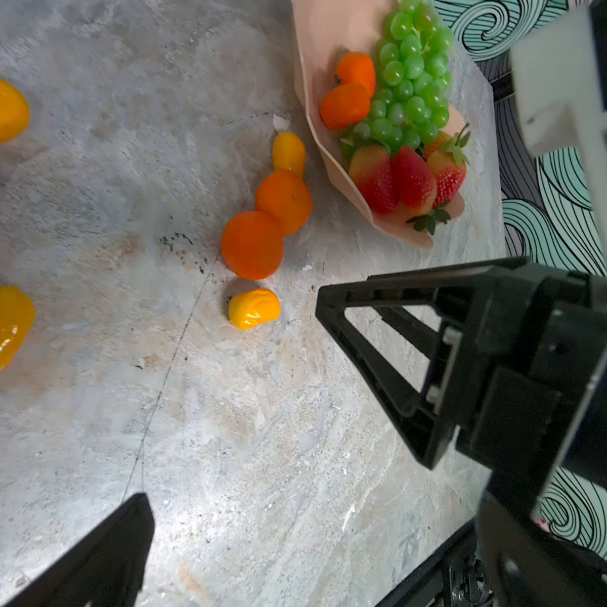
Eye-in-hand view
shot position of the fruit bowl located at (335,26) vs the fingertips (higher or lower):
Higher.
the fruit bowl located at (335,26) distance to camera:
0.307 m.
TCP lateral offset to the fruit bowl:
Right 0.022 m.
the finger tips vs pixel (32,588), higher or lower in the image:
Higher.
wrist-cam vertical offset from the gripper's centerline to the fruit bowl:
Up 0.165 m.
